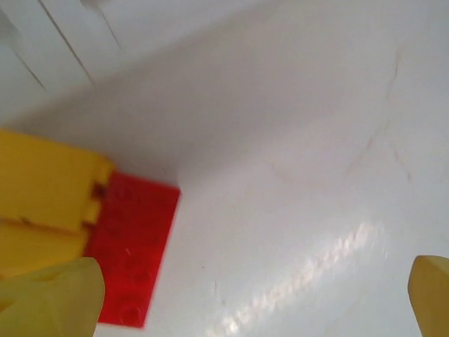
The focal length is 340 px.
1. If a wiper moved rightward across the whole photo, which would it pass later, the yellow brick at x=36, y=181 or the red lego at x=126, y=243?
The red lego
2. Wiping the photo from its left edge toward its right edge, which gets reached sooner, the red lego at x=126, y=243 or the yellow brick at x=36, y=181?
The yellow brick
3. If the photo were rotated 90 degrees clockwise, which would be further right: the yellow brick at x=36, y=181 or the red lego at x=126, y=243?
The yellow brick
